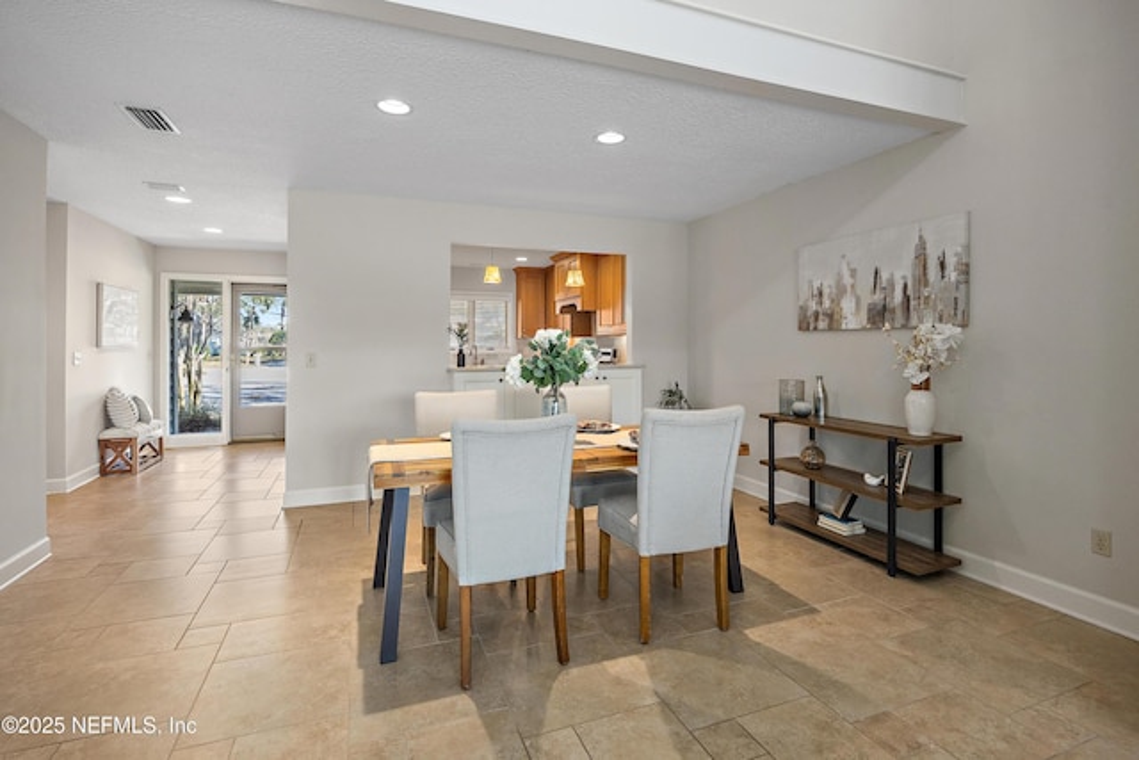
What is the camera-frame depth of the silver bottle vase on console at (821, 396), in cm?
374.0
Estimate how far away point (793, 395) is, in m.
3.95
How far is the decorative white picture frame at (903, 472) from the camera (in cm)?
318.7
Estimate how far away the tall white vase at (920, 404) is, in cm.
305.3
